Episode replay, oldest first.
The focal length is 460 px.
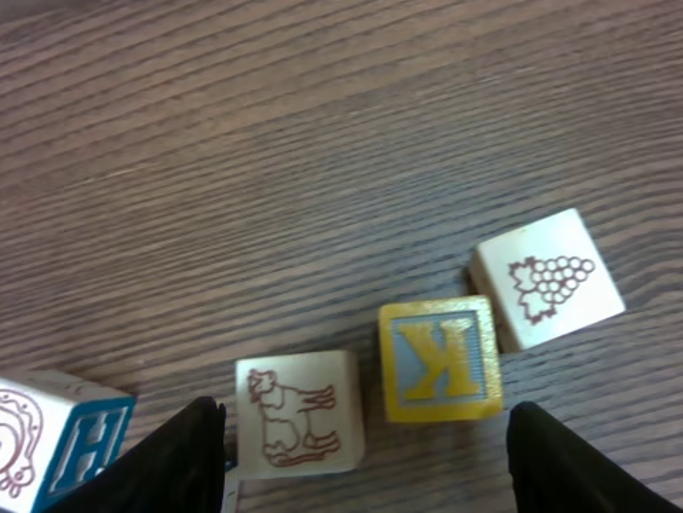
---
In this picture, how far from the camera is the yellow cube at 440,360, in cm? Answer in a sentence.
Looking through the camera, the yellow cube at 440,360 is about 11.7 cm away.
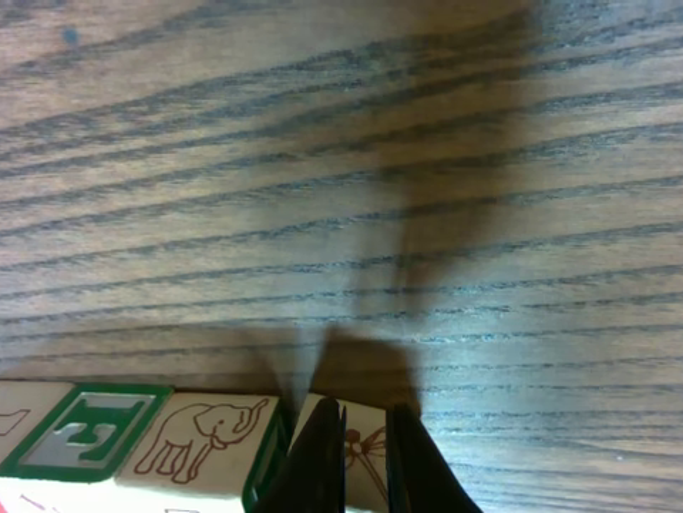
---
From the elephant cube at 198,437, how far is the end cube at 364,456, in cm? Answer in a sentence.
The elephant cube at 198,437 and the end cube at 364,456 sit about 4.1 cm from each other.
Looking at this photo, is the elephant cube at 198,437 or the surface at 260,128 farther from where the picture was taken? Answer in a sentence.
Between the elephant cube at 198,437 and the surface at 260,128, the more distant from the lens is the elephant cube at 198,437.
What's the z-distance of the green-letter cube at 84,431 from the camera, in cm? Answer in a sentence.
The green-letter cube at 84,431 lies at roughly 12.1 cm from the camera.
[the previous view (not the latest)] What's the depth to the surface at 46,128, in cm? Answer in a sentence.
The estimated depth of the surface at 46,128 from the camera is 19.2 cm.
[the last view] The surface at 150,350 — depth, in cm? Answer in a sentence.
The distance between the camera and the surface at 150,350 comes out to 12.6 cm.
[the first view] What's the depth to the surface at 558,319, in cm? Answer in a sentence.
The z-distance from the camera to the surface at 558,319 is 11.5 cm.
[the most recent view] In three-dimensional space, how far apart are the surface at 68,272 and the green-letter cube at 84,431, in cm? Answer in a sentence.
Going straight from the surface at 68,272 to the green-letter cube at 84,431 covers 4.0 cm.
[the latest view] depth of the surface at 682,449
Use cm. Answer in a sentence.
From the lens, the surface at 682,449 is about 10.9 cm away.
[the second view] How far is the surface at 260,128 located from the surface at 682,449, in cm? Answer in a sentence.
The actual distance between the surface at 260,128 and the surface at 682,449 is close to 12.7 cm.
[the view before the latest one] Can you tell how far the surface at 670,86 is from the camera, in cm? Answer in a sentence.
The depth of the surface at 670,86 is 15.3 cm.
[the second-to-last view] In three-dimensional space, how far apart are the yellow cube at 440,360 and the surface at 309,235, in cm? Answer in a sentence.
Taking depth into account, the yellow cube at 440,360 and the surface at 309,235 are 6.8 cm apart.
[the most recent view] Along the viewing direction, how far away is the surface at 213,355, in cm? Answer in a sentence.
The distance between the camera and the surface at 213,355 comes out to 12.2 cm.
